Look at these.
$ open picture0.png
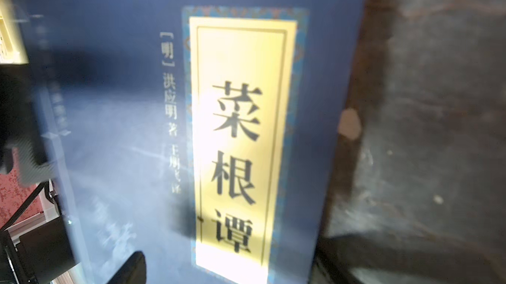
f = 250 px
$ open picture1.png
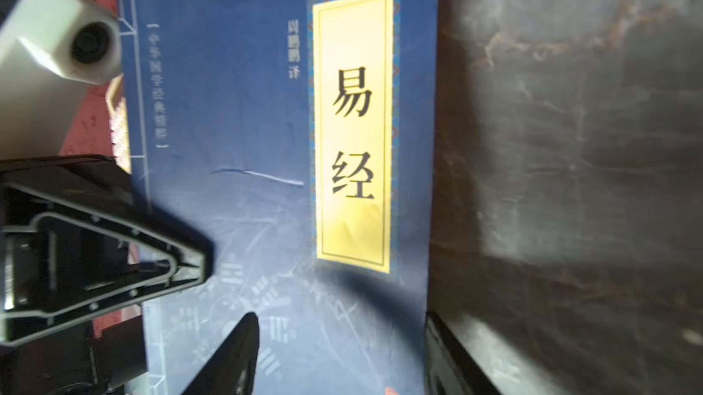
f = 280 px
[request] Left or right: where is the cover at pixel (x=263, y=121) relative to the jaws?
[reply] left
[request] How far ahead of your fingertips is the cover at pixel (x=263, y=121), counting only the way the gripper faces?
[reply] around 4.7 cm
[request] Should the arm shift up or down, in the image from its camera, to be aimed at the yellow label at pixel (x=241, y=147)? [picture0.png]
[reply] up
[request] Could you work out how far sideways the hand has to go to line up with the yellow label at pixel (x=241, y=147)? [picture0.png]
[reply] right by 0.5 cm
